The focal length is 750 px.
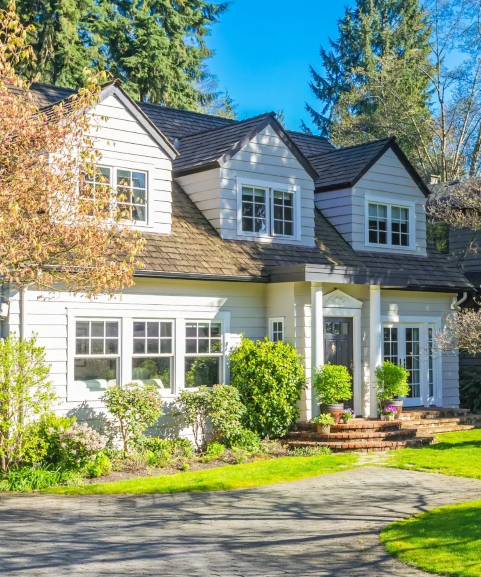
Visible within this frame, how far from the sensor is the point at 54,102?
16781 mm

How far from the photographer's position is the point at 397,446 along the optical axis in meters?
14.8

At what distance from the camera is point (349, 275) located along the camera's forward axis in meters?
15.9

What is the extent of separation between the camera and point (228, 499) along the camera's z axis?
10.4 meters

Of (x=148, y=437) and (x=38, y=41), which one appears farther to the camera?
(x=38, y=41)

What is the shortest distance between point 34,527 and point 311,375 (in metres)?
7.94

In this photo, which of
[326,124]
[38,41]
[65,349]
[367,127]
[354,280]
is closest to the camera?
[65,349]

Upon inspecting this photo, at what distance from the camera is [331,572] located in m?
6.89

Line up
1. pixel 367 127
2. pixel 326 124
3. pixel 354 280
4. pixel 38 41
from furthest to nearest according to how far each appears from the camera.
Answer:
pixel 326 124
pixel 367 127
pixel 38 41
pixel 354 280

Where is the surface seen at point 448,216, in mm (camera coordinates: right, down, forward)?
(5259, -1826, 18891)

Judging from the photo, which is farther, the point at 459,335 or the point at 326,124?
the point at 326,124

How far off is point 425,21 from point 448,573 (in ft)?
124

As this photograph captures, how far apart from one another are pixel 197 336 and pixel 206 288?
1.00 meters

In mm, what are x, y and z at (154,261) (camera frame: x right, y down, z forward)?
(-1632, -508, 14164)

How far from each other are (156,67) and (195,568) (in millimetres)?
27191

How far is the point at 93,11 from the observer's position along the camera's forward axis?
30.2 meters

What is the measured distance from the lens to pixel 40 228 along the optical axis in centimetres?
976

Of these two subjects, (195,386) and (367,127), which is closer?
(195,386)

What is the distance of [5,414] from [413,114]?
2378 centimetres

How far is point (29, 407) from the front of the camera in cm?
1187

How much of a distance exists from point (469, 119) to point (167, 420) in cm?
2102

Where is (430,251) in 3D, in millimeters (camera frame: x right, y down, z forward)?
(5270, -1027, 20766)

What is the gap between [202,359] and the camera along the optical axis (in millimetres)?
15148
